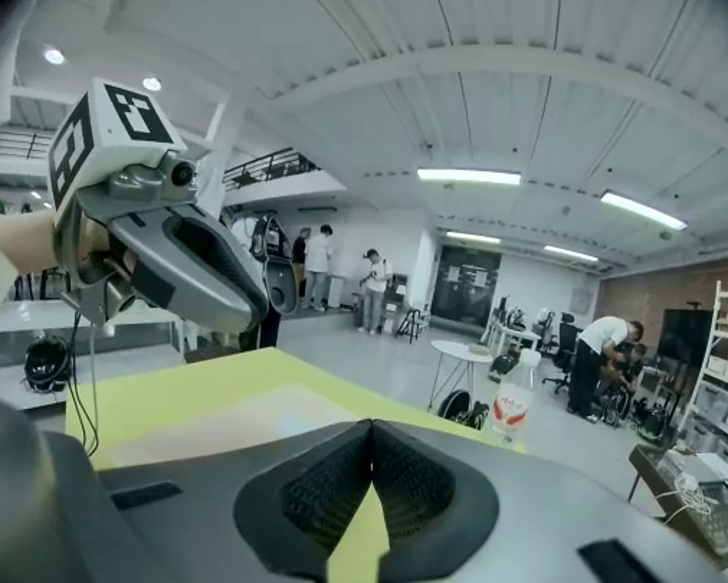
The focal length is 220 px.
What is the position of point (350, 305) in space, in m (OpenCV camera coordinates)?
(-0.332, 0.343, 5.206)

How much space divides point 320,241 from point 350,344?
6.794 feet

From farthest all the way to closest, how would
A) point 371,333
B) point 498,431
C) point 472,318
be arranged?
point 472,318 → point 371,333 → point 498,431

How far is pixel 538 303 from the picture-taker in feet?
15.33

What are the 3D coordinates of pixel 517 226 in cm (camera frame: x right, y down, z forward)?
(333.6, -150.6, 410.5)

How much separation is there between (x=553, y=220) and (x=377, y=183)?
11.274ft

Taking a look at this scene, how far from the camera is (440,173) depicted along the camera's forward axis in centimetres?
242.3

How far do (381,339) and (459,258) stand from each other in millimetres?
3131

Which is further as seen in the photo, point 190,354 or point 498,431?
point 190,354

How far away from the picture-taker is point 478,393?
2.31 meters

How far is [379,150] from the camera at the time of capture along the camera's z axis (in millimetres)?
2875

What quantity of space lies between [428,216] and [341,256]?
2.23 meters

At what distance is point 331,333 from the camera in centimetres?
403.9

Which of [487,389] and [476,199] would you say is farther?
[476,199]

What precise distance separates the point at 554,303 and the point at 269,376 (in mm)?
6558

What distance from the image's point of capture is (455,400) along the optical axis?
132.4cm

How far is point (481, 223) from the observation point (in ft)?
15.00

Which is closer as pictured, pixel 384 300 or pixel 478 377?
pixel 478 377

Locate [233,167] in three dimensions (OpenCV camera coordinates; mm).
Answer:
(-4047, -3928, 5868)

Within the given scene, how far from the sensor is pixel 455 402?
4.349 ft

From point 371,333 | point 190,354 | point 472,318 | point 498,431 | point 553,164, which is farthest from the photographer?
point 472,318

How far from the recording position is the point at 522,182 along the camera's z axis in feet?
8.43

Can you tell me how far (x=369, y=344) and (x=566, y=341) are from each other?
3.42 m
